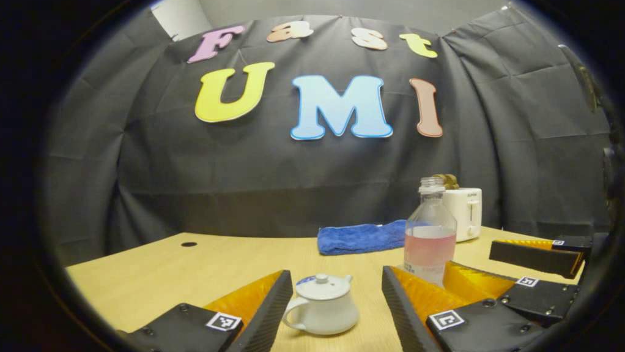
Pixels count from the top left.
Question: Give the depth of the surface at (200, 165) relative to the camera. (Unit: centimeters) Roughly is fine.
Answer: 67 centimetres

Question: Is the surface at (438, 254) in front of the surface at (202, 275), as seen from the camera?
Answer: Yes

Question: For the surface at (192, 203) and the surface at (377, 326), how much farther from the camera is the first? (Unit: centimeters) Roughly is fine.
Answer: 51 centimetres

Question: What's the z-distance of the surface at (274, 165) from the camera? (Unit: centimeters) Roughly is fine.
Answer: 68 centimetres

